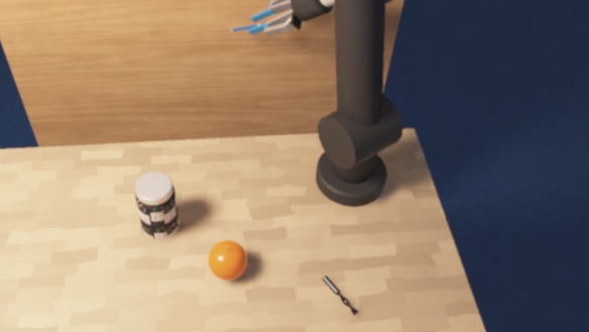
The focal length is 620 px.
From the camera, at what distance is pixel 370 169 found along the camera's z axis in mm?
1092

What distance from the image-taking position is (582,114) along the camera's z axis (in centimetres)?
262.4

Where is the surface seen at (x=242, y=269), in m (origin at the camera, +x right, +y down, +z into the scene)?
(-0.082, 0.164, 0.979)

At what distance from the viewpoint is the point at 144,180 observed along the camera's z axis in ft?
3.22

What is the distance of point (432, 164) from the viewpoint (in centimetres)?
239.5

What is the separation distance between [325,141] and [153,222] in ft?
1.04

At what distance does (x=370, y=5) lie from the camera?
868 mm

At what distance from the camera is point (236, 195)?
111.5 centimetres

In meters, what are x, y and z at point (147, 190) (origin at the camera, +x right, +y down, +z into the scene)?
(-0.233, 0.039, 0.970)

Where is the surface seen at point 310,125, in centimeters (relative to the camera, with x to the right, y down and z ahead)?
(3.8, -10.1, 155.5)

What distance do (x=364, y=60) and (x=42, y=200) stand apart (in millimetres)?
615

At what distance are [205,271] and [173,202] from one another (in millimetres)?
125

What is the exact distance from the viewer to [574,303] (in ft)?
6.74

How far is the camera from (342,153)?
102.9 centimetres

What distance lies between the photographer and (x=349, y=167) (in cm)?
103.0
